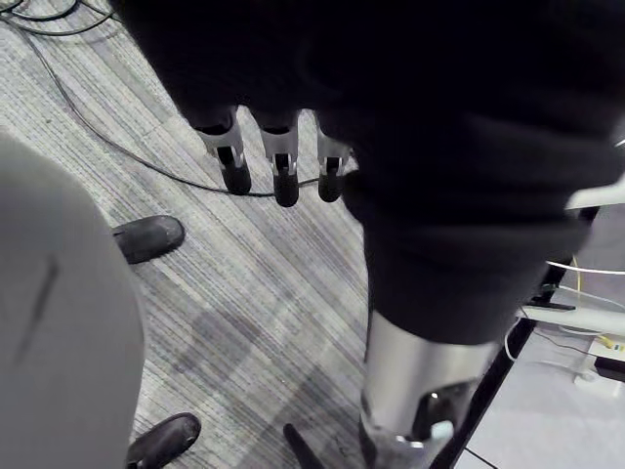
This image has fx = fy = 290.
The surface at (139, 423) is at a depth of 527 mm.
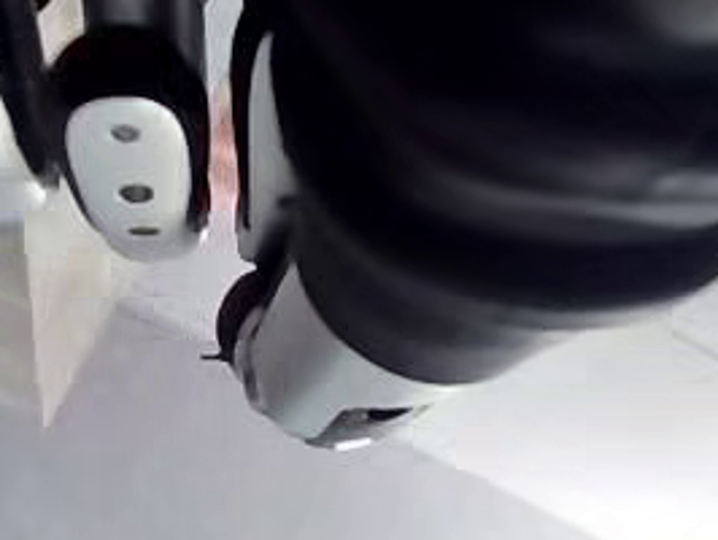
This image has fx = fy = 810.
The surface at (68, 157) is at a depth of 101 mm.
